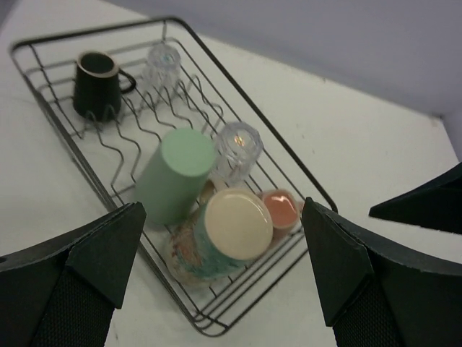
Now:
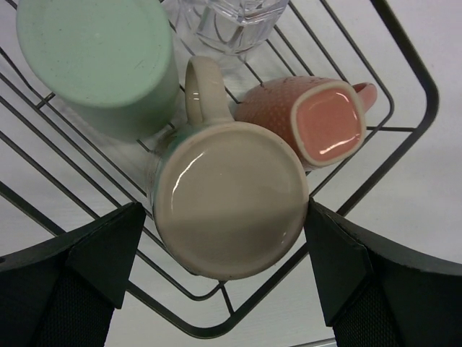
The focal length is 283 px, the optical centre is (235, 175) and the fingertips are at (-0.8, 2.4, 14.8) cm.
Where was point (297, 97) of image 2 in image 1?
[263, 195]
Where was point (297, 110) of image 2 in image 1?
[264, 200]
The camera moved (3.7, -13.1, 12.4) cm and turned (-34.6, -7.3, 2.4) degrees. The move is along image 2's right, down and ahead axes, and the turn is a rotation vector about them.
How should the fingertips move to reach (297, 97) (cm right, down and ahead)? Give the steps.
Match in image 1: (263, 195)
Lens distortion: small
Without the rotation = (263, 195) rotated by (34.6, 7.3, -2.4) degrees = (306, 3)
Shift in y = 3 - 97 = -94 px
Pixels from centre = 3 - 175 = -172 px
Depth = (focal length × move down - pixels from centre × move ahead) / shift = (283 × (-13.1) - (-172) × 12.4) / (-94) = (-3707.3 - (-2132.8)) / (-94) = -1574.5 / (-94) = 16.8 cm
Right of the camera = (x - centre x) × depth / focal length = (297 - 235) × 16.8 / 283 = 3.7 cm
Down from the camera = (y - centre y) × depth / focal length = (97 - 175) × 16.8 / 283 = -4.6 cm
From the fingertips = (right, down, depth) - fingertips = (3.7, -4.6, 16.8) - (-0.8, 2.4, 14.8) = (4.5, -7.0, 2.0) cm
Between the fingers? no
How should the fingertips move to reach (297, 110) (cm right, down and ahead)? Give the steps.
Match in image 1: (264, 200)
Lens distortion: small
Without the rotation = (264, 200) rotated by (34.6, 7.3, -2.4) degrees = (307, 10)
Shift in y = 10 - 110 = -100 px
Pixels from centre = 10 - 175 = -165 px
Depth = (focal length × move down - pixels from centre × move ahead) / shift = (283 × (-13.1) - (-165) × 12.4) / (-100) = (-3707.3 - (-2046)) / (-100) = -1661.3 / (-100) = 16.6 cm
Right of the camera = (x - centre x) × depth / focal length = (297 - 235) × 16.6 / 283 = 3.6 cm
Down from the camera = (y - centre y) × depth / focal length = (110 - 175) × 16.6 / 283 = -3.8 cm
From the fingertips = (right, down, depth) - fingertips = (3.6, -3.8, 16.6) - (-0.8, 2.4, 14.8) = (4.4, -6.2, 1.8) cm
Between the fingers? no
